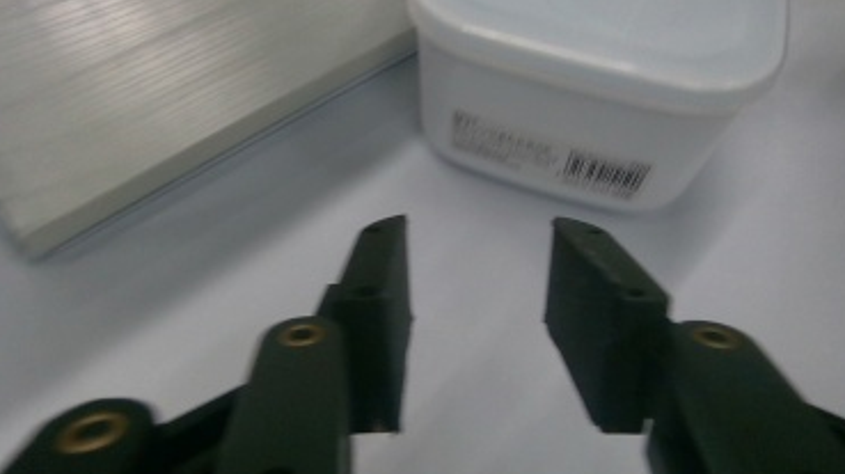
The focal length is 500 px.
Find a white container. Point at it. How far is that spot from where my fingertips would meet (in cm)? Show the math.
Where the fingertips would meet: at (491, 279), depth ≈ 11.2 cm
White container: at (587, 90), depth ≈ 14.0 cm
Ahead = object depth − fingertip depth = 14.0 − 11.2 = 2.8 cm
Right of the fingertips ≈ 3.0 cm
Down from the fingertips ≈ -5.3 cm
Total distance = √(ahead² + right² + down²) = √(2.8² + 3.0² + (-5.3)²) = 6.7 cm
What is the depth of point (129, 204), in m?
0.17
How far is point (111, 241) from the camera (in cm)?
17.3
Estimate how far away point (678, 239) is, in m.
0.18
